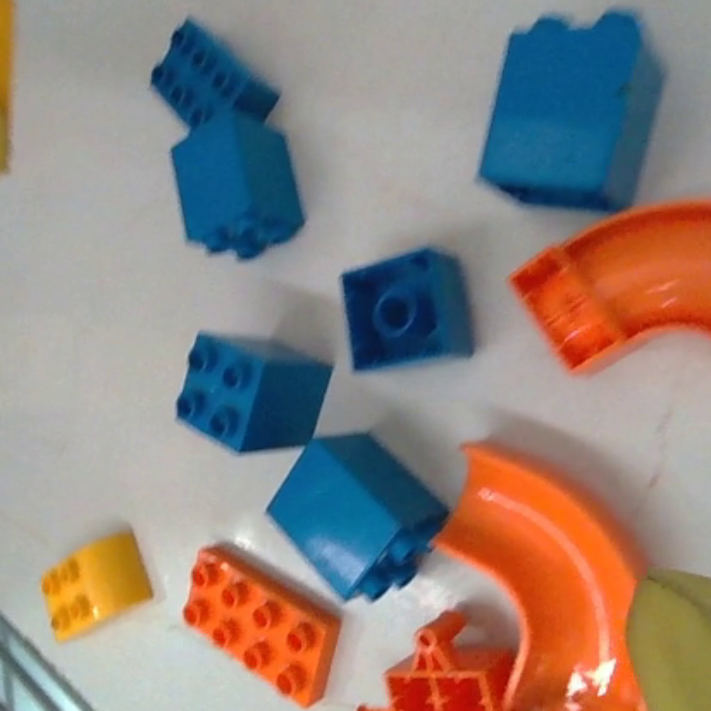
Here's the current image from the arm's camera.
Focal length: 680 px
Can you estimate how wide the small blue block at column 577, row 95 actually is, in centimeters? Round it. I'd put it at 4 cm.
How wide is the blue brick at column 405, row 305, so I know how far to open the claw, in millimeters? I'd put it at 36 mm.
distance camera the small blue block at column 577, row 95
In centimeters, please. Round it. Maybe 16 cm.
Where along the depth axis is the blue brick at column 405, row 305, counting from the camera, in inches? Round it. Roughly 8 in.
